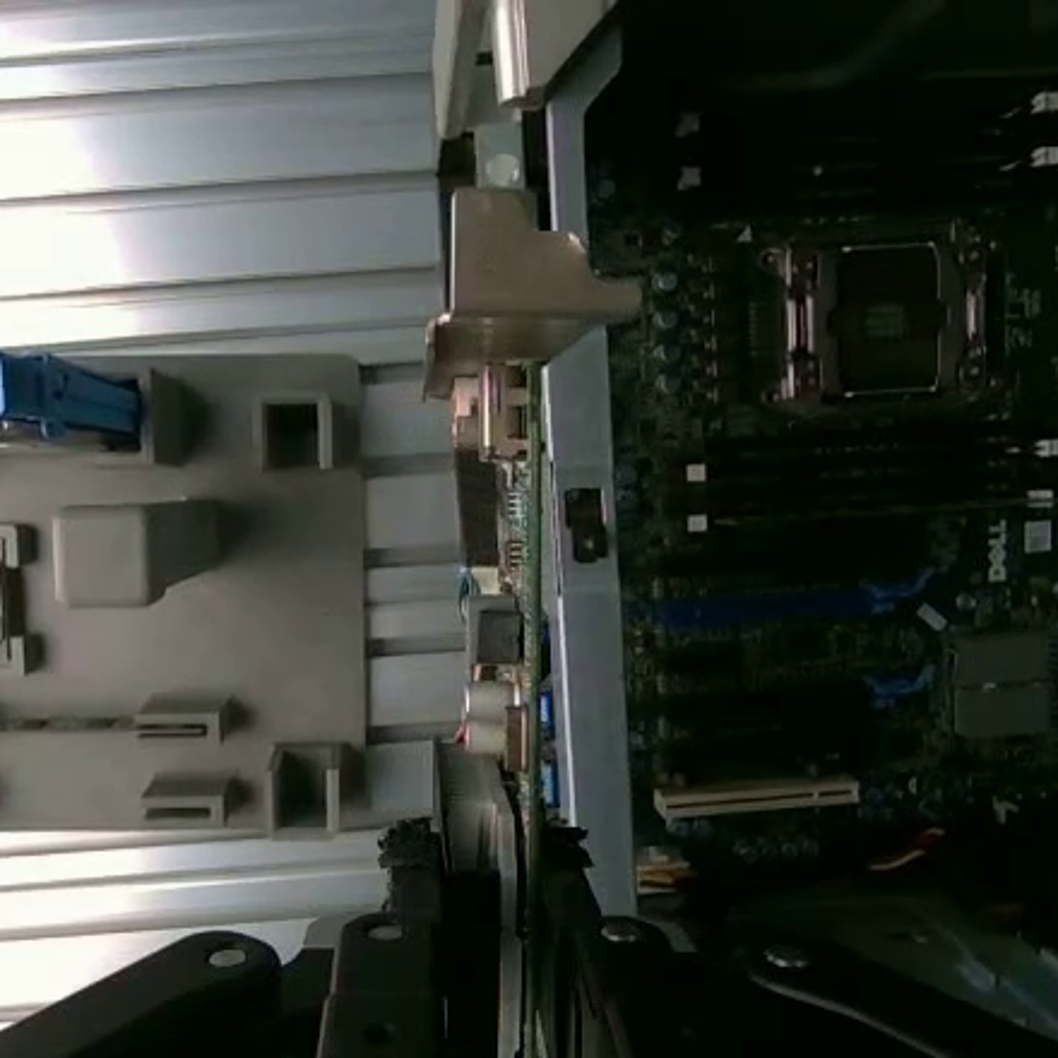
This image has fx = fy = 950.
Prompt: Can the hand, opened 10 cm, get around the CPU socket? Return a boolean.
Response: true

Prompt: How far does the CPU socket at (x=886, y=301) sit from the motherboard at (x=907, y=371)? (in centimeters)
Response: 3.0

